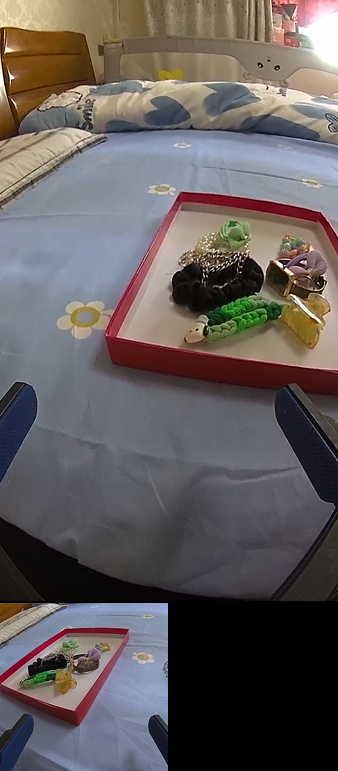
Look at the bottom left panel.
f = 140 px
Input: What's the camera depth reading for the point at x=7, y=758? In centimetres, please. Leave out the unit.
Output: 6.7
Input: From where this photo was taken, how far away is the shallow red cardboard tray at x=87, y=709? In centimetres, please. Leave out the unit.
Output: 18.6
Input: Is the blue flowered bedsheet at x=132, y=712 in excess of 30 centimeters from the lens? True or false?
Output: false
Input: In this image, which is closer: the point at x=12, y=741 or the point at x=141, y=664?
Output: point at x=12, y=741
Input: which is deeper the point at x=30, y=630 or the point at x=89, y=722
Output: point at x=30, y=630
